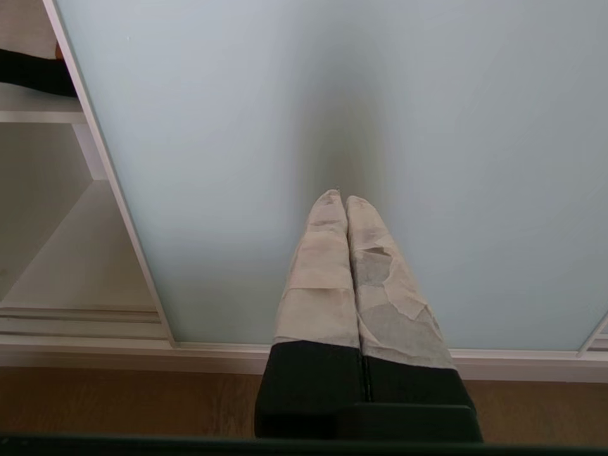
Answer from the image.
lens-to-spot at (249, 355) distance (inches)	33.1
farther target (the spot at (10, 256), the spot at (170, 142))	spot at (10, 256)
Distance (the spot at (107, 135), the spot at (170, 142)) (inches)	3.3
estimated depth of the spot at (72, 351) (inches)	32.2
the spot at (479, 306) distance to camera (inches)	28.4
